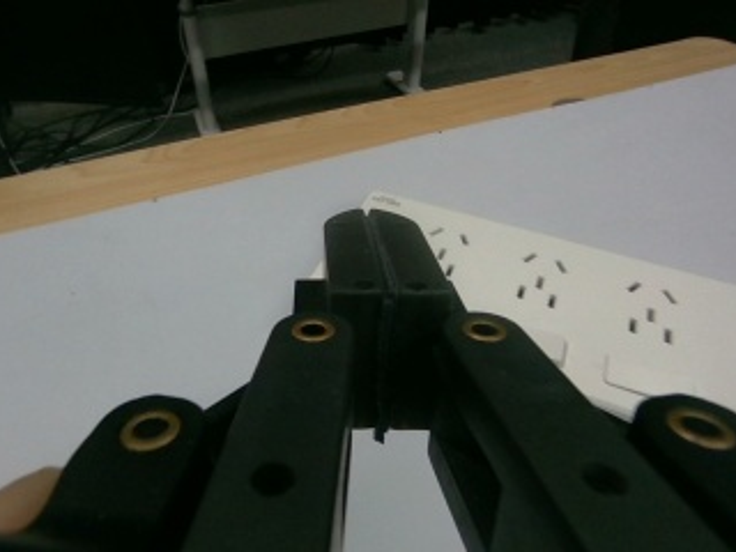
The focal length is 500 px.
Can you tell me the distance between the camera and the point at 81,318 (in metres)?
0.232

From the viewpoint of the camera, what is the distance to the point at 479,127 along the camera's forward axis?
379 millimetres

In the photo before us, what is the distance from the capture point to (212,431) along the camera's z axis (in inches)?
2.57

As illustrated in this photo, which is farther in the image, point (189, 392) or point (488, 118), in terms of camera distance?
point (488, 118)

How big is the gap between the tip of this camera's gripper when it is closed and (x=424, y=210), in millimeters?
155

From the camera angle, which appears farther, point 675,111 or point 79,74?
point 79,74

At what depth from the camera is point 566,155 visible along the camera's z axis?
35.3 centimetres

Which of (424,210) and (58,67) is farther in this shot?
(58,67)

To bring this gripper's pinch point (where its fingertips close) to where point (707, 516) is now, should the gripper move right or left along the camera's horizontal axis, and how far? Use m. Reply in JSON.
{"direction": "right", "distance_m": 0.033}

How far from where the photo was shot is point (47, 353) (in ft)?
0.711

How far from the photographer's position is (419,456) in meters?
0.190

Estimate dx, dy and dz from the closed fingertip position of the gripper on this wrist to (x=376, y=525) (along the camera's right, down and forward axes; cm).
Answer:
(0.1, 8.4, 6.0)

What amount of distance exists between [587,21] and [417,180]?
1251 mm

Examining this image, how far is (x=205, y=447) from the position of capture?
6.2 centimetres

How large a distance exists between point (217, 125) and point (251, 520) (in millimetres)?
1803

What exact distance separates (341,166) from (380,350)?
262mm

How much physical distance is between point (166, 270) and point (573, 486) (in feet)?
0.802

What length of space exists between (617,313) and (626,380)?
0.034m

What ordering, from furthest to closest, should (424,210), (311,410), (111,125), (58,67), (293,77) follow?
(293,77)
(111,125)
(58,67)
(424,210)
(311,410)

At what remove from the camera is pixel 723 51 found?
533 millimetres

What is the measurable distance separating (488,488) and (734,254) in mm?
279

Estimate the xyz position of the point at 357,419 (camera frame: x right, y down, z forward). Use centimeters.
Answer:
(-0.2, 2.7, 9.4)

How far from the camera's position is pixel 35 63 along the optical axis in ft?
5.189

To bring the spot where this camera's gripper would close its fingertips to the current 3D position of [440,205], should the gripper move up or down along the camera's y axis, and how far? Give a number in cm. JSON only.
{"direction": "up", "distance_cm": 4.4}

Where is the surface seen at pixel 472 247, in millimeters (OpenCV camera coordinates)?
(49, -14, 242)

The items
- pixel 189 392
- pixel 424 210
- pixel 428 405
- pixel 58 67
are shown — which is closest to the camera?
pixel 428 405

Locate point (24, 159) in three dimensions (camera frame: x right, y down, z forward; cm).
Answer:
(-114.0, -38.6, 156.4)
